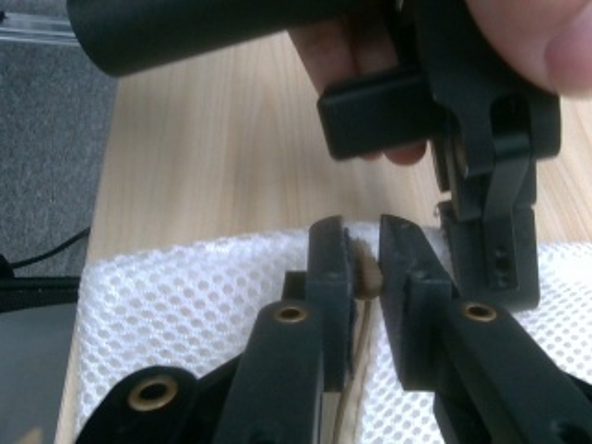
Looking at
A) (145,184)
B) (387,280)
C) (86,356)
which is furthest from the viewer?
(145,184)

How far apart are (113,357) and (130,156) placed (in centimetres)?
8.3

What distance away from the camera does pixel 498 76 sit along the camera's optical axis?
0.085 metres

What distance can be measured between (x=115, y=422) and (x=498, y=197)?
93 millimetres

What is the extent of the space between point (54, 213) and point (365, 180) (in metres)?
0.762

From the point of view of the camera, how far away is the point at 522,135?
3.46 inches

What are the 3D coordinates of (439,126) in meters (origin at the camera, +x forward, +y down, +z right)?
(0.103, -0.025, 0.038)

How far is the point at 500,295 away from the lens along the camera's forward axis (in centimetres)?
11.2

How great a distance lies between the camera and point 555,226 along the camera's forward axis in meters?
0.181

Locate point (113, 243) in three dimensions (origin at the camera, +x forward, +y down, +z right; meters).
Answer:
(0.155, 0.008, -0.068)

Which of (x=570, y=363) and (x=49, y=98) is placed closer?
(x=570, y=363)

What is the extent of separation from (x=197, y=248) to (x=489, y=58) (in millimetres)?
105

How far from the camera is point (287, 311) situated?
0.233ft

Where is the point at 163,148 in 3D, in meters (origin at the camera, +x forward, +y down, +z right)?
(0.176, -0.031, -0.056)

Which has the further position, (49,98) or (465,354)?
(49,98)

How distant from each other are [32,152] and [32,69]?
22.3cm

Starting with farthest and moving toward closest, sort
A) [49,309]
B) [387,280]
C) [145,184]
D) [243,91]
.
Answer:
1. [49,309]
2. [243,91]
3. [145,184]
4. [387,280]

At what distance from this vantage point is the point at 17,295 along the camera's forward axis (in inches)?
10.90

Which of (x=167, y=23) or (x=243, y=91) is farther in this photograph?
(x=243, y=91)

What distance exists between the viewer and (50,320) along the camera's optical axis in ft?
0.667

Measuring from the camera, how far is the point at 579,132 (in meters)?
0.214

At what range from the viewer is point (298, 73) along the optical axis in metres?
0.206

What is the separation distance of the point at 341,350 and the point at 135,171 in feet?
0.422
